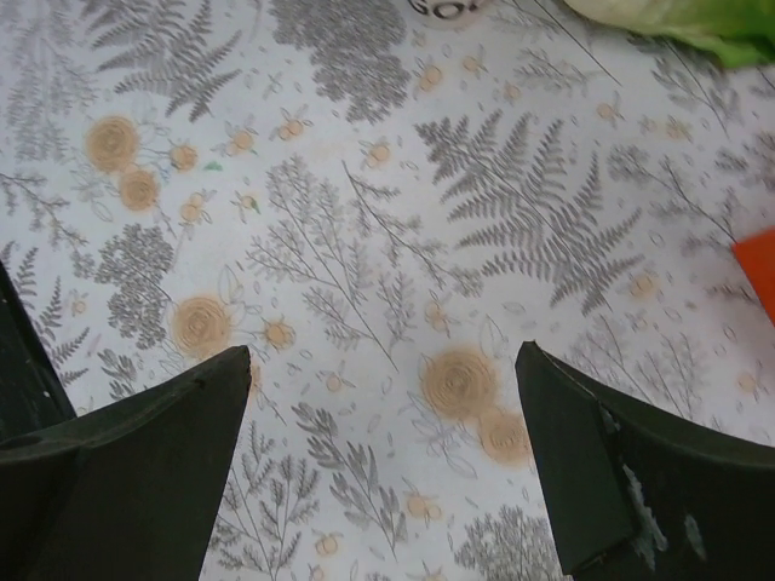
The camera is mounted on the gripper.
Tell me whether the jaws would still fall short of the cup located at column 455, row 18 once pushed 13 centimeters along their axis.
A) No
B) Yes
B
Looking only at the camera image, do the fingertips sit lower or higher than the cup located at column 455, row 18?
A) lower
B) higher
A
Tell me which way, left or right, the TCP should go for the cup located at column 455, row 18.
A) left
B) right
B
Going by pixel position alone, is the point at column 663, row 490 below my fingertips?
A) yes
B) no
A
